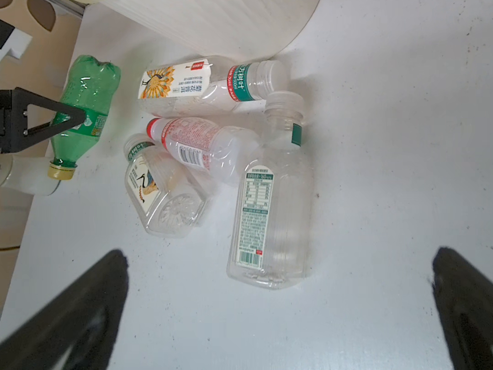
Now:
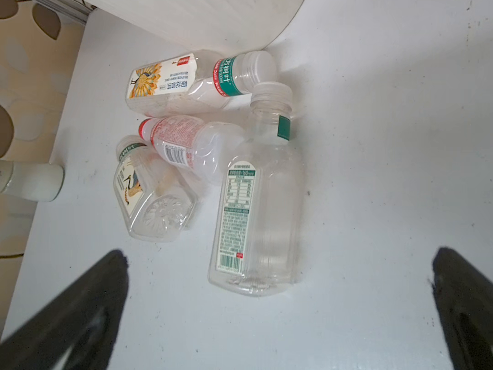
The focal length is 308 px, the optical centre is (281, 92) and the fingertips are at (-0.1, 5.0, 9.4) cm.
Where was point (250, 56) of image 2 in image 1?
[264, 65]
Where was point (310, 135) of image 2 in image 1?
[319, 141]
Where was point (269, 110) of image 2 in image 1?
[283, 118]
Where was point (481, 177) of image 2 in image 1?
[476, 186]
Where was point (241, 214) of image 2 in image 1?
[260, 215]
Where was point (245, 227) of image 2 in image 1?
[264, 226]
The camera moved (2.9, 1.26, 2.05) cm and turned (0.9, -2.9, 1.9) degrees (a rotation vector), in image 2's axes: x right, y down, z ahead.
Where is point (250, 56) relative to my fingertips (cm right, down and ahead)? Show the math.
Same point in image 1: (264, 65)
Lens distortion: small
Without the rotation = (264, 65) rotated by (-0.9, 2.9, -1.9) degrees = (279, 70)
Disparity in x = 279 - 250 = 29 px
Pixels from centre = 279 - 281 = -2 px
Depth = (focal length * move right - pixels from centre * move ahead) / disparity = (308 * 2.9 - (-2) * 2.05) / 29 = (893.2 - (-4.1)) / 29 = 897.3 / 29 = 30.9 cm
Right of the camera ~ -3.1 cm
Down from the camera ~ -3.4 cm
Offset = (right, down, depth) - fingertips = (-3.1, -3.4, 30.9) - (-0.1, 5.0, 9.4) = (-3.0, -8.4, 21.5) cm
Would closing now pinch that exact spot? no
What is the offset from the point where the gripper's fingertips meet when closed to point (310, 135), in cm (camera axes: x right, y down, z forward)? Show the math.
Same point in image 1: (319, 141)
Lens distortion: small
Without the rotation = (319, 141) rotated by (-0.9, 2.9, -1.9) degrees = (337, 145)
Disparity in x = 337 - 310 = 27 px
Pixels from centre = 337 - 281 = 56 px
Depth = (focal length * move right - pixels from centre * move ahead) / disparity = (308 * 2.9 - 56 * 2.05) / 27 = (893.2 - 114.8) / 27 = 778.4 / 27 = 28.8 cm
Right of the camera ~ 2.7 cm
Down from the camera ~ 3.8 cm
Offset = (right, down, depth) - fingertips = (2.7, 3.8, 28.8) - (-0.1, 5.0, 9.4) = (2.8, -1.2, 19.4) cm
Would closing now pinch that exact spot? no
